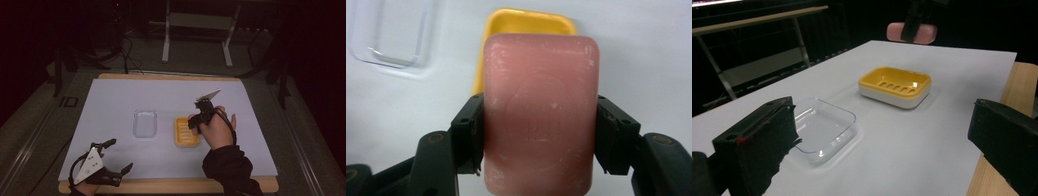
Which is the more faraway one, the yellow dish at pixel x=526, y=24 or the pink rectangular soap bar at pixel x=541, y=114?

The yellow dish.

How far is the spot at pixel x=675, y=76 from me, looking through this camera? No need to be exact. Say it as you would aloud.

Nineteen centimetres.

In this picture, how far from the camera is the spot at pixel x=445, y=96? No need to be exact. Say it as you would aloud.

Twenty-three centimetres.

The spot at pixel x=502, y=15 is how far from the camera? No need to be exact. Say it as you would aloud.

Eighteen centimetres.

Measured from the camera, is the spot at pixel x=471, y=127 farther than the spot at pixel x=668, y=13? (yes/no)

No.

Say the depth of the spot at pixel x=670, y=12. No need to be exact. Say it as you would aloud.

Nineteen centimetres.

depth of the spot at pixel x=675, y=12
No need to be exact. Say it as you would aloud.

Nineteen centimetres.

